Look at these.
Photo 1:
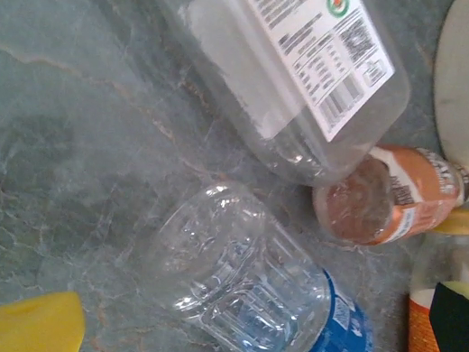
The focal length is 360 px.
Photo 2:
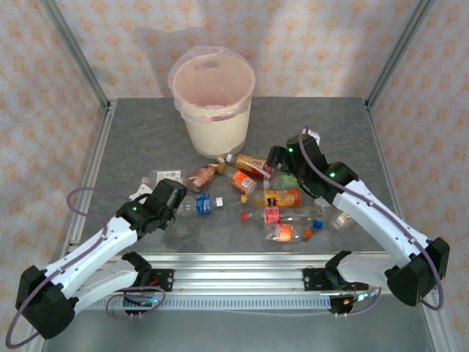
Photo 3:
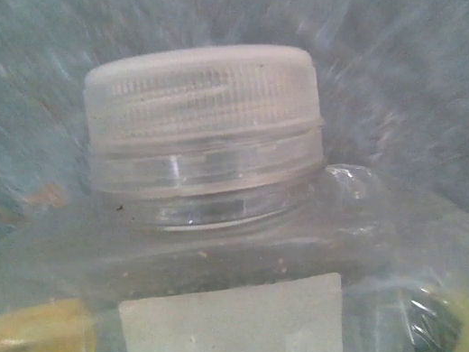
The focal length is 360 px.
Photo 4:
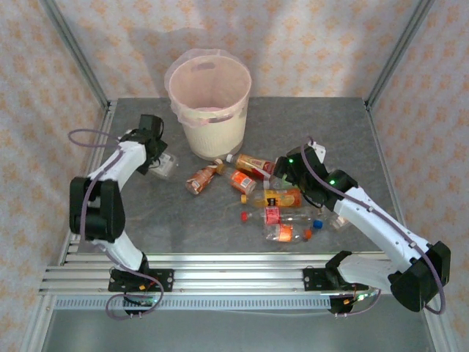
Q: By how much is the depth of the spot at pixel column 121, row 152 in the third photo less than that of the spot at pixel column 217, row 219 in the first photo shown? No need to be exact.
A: 66 millimetres.
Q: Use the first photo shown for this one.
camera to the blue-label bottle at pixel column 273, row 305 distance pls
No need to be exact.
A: 166 millimetres.
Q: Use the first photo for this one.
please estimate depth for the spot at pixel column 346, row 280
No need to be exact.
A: 256 millimetres.
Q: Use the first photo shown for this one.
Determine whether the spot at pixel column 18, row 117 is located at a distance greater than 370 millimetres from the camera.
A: Nope.
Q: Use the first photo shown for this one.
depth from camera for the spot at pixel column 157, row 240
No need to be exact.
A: 185 millimetres.
